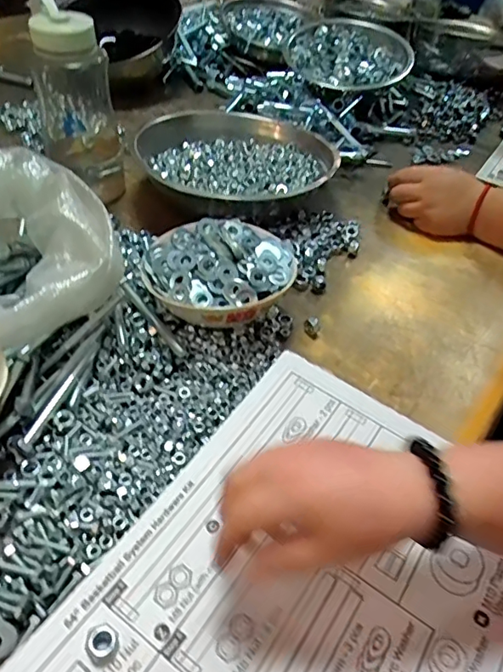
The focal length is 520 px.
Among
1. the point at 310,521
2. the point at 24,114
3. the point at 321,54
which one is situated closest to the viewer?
the point at 310,521

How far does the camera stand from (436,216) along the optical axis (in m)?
0.655

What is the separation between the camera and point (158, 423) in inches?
17.02

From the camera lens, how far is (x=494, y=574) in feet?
1.118

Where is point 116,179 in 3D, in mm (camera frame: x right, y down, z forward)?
(-179, -209, 698)

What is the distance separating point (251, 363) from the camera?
47.7 cm

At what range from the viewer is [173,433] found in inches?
16.74

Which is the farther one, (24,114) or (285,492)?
(24,114)

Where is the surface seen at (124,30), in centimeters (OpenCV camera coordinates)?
(-24.1, -57.9, 99.4)

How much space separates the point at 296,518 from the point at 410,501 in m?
0.057

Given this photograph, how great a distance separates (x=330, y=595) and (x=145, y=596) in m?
0.114

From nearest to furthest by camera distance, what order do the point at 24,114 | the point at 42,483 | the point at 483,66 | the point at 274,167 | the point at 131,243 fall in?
the point at 42,483 < the point at 131,243 < the point at 274,167 < the point at 24,114 < the point at 483,66

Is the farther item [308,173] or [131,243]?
[308,173]

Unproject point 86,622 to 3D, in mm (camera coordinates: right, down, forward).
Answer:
(-96, 167, 306)

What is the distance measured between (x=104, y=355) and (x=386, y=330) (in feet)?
0.916

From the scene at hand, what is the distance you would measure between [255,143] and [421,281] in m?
0.313

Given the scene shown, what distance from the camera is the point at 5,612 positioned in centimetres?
32.7

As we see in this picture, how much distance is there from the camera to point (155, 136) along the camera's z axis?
0.701m

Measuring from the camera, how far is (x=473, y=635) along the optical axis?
31.6 centimetres

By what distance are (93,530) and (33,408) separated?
11.5 centimetres

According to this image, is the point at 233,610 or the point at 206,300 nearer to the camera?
the point at 233,610

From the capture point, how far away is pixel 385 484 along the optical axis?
26.4 cm

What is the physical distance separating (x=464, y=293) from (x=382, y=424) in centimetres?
26.3
